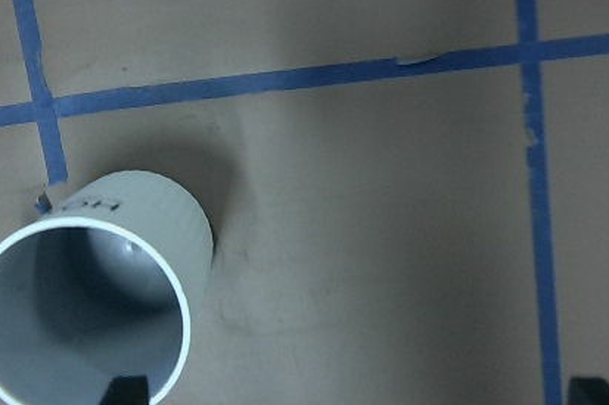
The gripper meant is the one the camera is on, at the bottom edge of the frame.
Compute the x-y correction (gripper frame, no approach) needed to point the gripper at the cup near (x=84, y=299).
In the tool frame, pointing the fingers straight at the cup near (x=84, y=299) calls for a shift of 10.5 cm left and 2.2 cm down.
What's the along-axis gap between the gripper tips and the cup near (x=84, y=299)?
About 13.2 cm, forward only.
